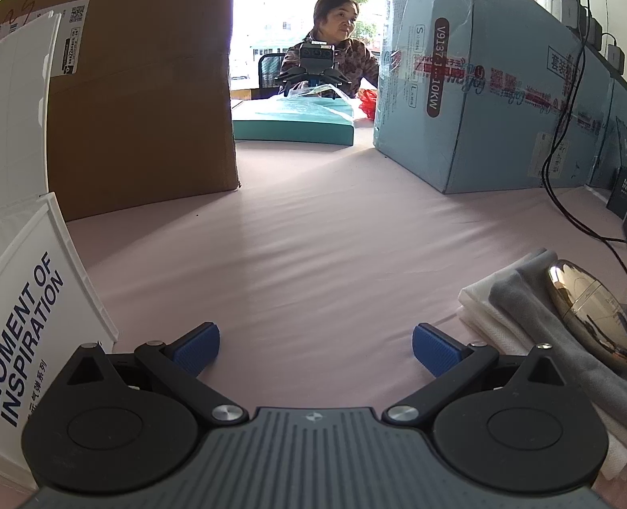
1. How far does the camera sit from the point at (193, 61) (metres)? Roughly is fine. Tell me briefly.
The range from the camera to the point at (193, 61) is 0.21 m.
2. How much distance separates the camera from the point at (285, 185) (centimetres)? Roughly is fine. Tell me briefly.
The point at (285, 185) is at a depth of 32 cm.
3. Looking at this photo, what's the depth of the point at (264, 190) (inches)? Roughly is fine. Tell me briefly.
The camera is separated from the point at (264, 190) by 12 in.
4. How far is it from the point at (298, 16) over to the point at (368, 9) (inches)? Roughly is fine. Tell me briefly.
As the crow flies, the point at (298, 16) to the point at (368, 9) is 35 in.
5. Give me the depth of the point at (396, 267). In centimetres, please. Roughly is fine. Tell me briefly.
Along the camera's viewing axis, the point at (396, 267) is 21 cm out.
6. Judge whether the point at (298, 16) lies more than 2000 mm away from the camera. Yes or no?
yes
